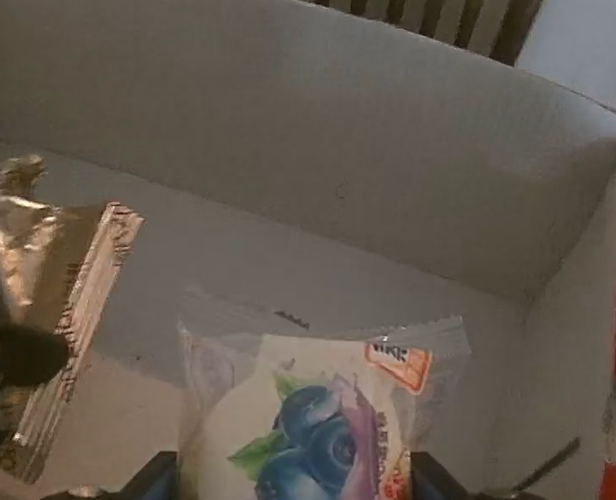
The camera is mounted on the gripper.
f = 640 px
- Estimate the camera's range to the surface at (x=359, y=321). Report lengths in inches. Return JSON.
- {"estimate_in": 9.9}
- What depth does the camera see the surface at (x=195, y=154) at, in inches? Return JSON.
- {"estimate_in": 10.6}
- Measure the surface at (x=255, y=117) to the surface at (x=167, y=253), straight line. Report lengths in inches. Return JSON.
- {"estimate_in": 2.6}
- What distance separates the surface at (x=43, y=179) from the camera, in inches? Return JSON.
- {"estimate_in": 11.0}
